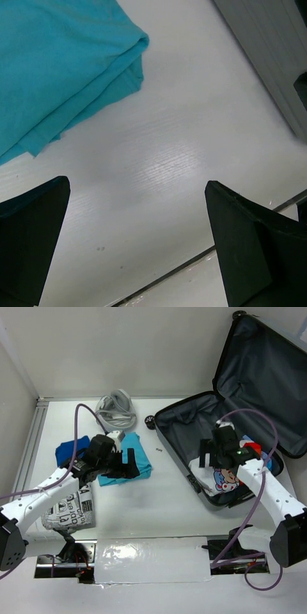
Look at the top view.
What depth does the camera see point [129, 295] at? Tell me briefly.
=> From where the picture was taken, point [129, 295] is about 32.1 cm away.
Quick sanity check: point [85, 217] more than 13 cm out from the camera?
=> Yes
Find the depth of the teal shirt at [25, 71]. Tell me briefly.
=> Along the camera's viewing axis, the teal shirt at [25, 71] is 21.6 cm out.
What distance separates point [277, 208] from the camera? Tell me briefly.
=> The camera sees point [277, 208] at a depth of 40.9 cm.
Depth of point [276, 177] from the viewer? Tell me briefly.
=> In this image, the depth of point [276, 177] is roughly 39.7 cm.
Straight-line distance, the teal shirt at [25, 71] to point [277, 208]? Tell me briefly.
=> The distance separating the teal shirt at [25, 71] and point [277, 208] is roughly 40.1 cm.
